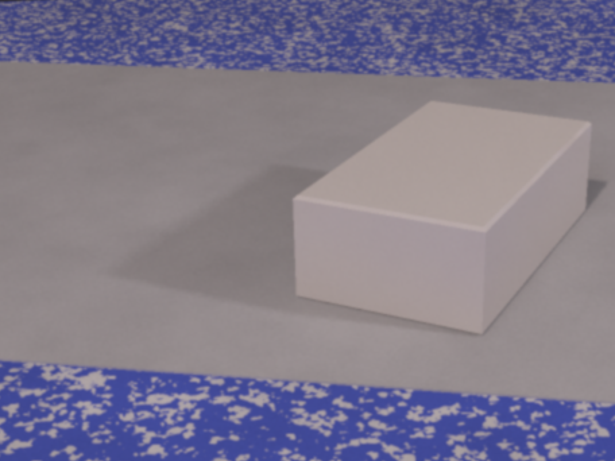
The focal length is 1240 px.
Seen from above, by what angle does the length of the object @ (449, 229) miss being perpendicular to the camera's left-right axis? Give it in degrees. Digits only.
29
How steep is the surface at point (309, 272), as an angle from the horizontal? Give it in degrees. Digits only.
90
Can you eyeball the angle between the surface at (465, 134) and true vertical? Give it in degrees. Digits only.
90
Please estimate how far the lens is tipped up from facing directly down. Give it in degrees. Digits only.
67
